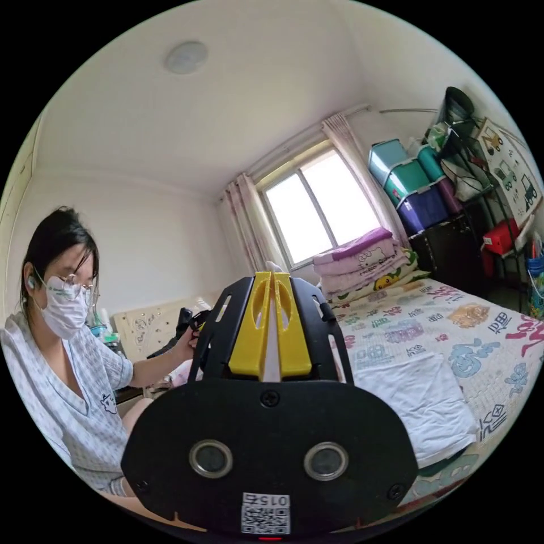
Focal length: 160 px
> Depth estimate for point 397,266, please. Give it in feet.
7
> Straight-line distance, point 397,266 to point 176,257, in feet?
15
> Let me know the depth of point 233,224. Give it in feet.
13
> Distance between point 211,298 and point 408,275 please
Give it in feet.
14
